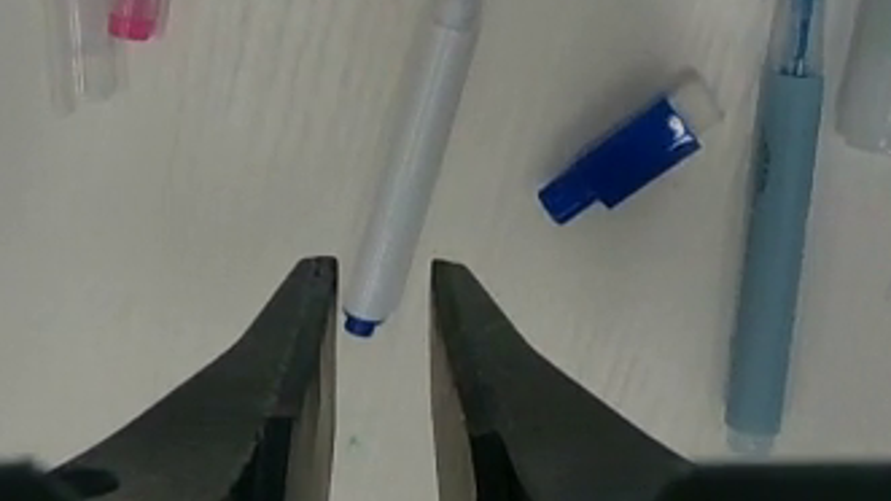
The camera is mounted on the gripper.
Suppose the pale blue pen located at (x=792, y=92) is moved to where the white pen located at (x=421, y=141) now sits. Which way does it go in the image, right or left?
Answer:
left
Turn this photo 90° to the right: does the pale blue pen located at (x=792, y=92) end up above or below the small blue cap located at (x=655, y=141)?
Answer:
below
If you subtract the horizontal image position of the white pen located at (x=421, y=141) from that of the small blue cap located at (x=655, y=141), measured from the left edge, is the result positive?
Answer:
yes
